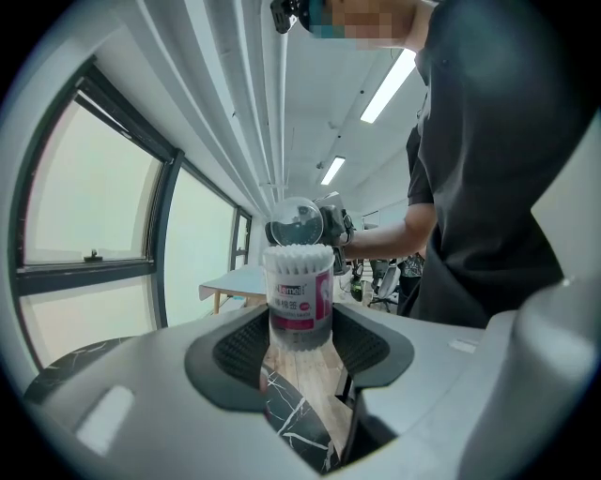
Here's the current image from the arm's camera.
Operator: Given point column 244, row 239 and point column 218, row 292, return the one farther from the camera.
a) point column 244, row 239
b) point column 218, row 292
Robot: a
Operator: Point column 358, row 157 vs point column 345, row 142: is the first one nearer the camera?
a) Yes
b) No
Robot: b
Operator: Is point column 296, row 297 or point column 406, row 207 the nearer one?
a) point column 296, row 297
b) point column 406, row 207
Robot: a
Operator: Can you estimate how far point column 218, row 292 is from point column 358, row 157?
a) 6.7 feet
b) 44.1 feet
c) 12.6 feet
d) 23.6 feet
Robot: c
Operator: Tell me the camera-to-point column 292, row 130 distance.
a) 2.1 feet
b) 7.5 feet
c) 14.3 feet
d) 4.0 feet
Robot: b
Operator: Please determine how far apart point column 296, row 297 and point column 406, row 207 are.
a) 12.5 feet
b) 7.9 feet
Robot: a
